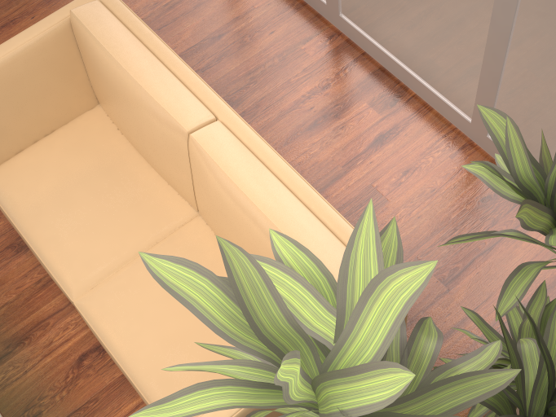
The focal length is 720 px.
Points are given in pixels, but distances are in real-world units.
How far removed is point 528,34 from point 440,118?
0.86m

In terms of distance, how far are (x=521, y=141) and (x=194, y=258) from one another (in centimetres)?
149

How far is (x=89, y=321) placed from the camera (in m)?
2.68

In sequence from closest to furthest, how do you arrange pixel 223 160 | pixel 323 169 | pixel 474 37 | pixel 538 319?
pixel 538 319
pixel 223 160
pixel 474 37
pixel 323 169

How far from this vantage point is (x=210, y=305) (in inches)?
39.5

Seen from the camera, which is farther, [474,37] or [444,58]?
[444,58]

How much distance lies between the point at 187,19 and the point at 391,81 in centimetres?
117

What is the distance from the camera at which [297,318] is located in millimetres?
1085

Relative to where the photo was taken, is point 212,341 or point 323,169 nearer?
point 212,341

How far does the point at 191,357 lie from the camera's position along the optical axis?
253 cm

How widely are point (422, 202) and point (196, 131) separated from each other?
120 cm

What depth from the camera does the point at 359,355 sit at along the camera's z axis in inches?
35.7

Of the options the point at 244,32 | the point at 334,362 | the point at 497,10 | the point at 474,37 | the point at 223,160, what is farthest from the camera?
the point at 244,32

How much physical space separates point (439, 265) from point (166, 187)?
1195 mm

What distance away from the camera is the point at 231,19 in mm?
3964

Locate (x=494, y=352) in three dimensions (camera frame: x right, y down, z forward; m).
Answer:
(0.37, 0.25, 1.20)

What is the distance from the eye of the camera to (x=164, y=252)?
2787mm

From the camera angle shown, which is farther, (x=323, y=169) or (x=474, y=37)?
(x=323, y=169)

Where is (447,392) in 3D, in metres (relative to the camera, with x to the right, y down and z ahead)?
(0.24, 0.26, 0.98)

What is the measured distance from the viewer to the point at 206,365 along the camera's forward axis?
1217 millimetres

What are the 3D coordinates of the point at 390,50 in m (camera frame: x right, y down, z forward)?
(0.54, -0.75, 3.52)

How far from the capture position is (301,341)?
100cm

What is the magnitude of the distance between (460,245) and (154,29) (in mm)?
2025
